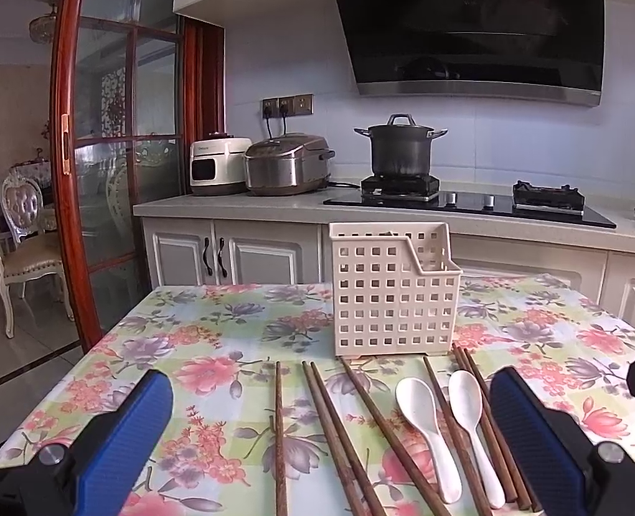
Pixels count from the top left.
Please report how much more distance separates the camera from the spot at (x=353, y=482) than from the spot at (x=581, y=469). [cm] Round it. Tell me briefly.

Close to 20 cm.

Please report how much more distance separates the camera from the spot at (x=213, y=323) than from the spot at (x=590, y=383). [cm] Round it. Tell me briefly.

Close to 21 cm.

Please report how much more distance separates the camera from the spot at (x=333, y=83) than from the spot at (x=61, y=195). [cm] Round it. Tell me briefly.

Close to 33 cm.

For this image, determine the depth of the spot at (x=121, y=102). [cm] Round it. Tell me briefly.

I'd estimate 138 cm.

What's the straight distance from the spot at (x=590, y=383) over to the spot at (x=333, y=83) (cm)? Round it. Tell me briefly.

Best guess: 147 cm.

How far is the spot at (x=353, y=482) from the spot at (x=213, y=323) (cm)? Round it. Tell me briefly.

Close to 35 cm.

